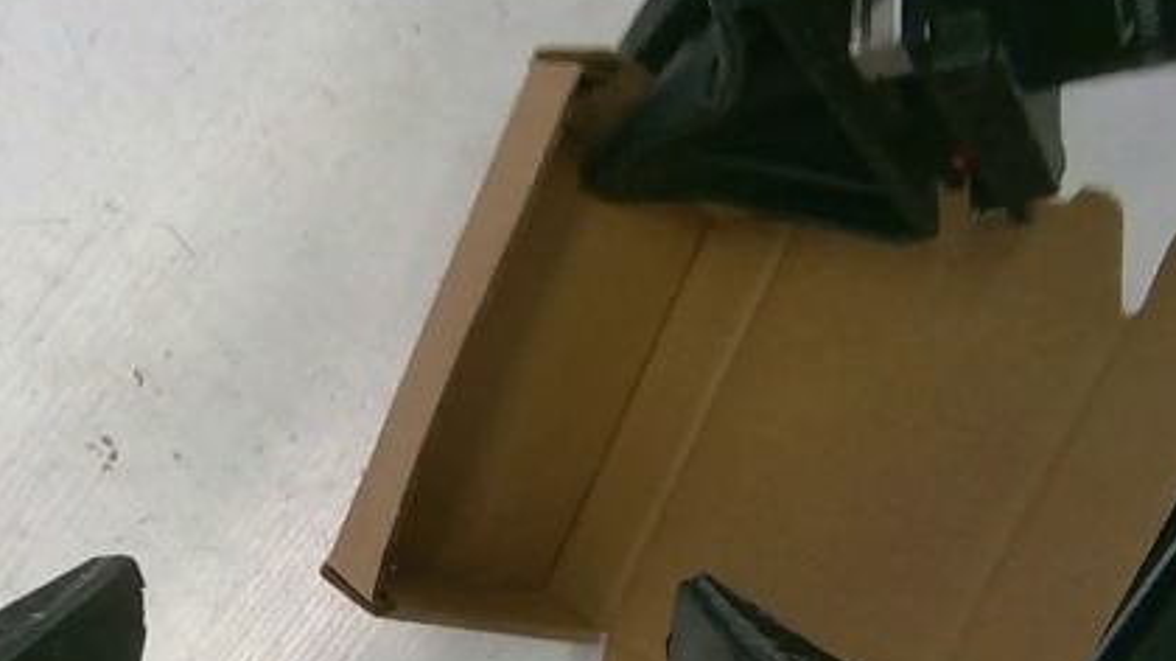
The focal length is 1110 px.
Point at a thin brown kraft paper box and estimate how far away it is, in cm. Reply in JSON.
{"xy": [931, 452], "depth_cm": 24.3}
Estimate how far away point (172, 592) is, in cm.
34.4
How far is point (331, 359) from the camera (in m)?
0.348
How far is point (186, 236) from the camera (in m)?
0.356
